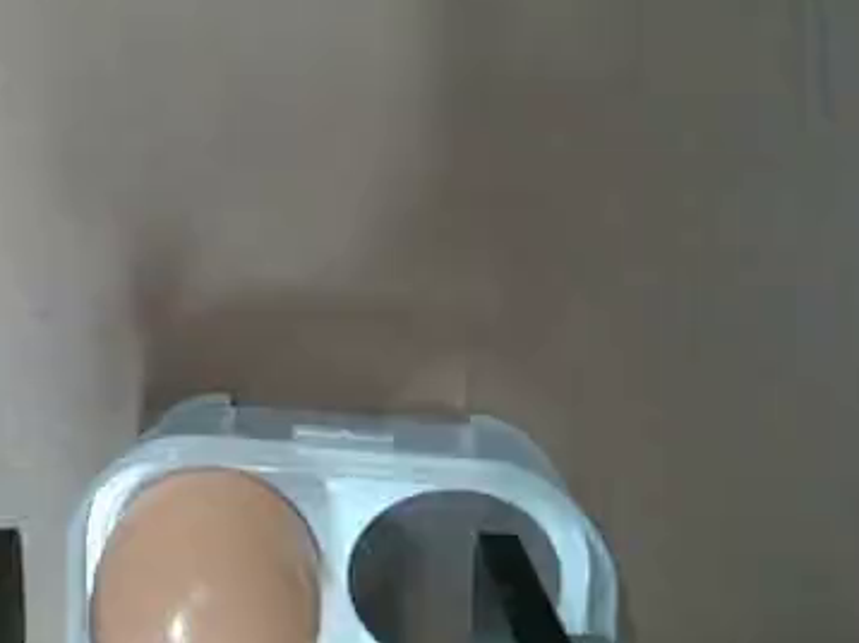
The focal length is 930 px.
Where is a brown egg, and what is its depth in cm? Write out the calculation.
Location: (205, 601)
Endpoints: (92, 620), (317, 620)
Apparent size = 317 - 92 = 225 px
Real size ≈ 3.9 cm
Distance = focal length × real size / apparent size = 930 × 3.9 / 225 = 16.1 cm
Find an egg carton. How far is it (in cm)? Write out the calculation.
Location: (358, 473)
Endpoints: (68, 609), (615, 609)
Apparent size = 615 - 68 = 547 px
Real size ≈ 10.6 cm
Distance = focal length × real size / apparent size = 930 × 10.6 / 547 = 18.0 cm
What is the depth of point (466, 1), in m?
0.19
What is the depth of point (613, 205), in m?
0.19
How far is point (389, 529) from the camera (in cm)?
19.5
